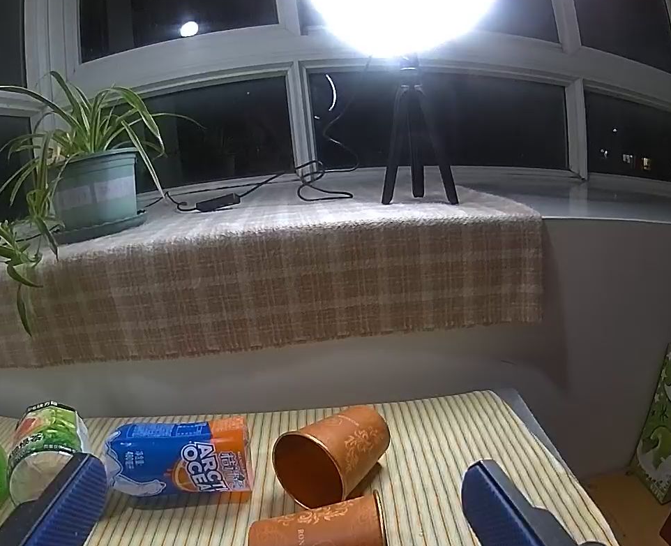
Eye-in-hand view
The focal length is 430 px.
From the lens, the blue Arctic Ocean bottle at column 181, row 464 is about 29.6 centimetres away.
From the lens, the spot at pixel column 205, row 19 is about 102.2 centimetres away.
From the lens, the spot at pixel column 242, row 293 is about 44.4 centimetres away.
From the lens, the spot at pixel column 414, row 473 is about 34.5 centimetres away.
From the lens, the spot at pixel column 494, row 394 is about 45.4 centimetres away.
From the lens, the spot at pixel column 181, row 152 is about 115.0 centimetres away.
